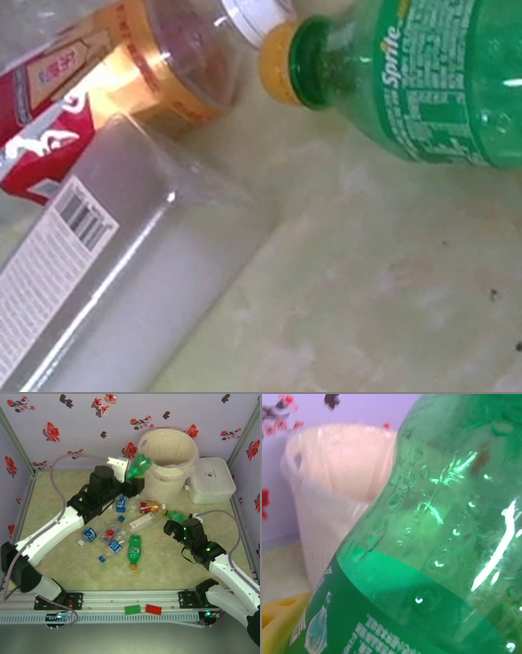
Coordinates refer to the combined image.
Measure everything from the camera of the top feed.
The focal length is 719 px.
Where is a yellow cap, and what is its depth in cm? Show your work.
Pixel: (280, 63)
Endpoints: (277, 29), (281, 102)
Span in pixels = √((281 - 277)² + (102 - 29)²) = 73 px
True span ≈ 2.5 cm
Distance = focal length · true span / span in pixels = 719 · 2.5 / 73 = 24.6 cm
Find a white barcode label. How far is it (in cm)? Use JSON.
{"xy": [35, 332], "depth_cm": 23.3}
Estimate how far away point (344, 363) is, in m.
0.240
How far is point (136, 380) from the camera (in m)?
0.263
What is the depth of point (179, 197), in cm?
22.7
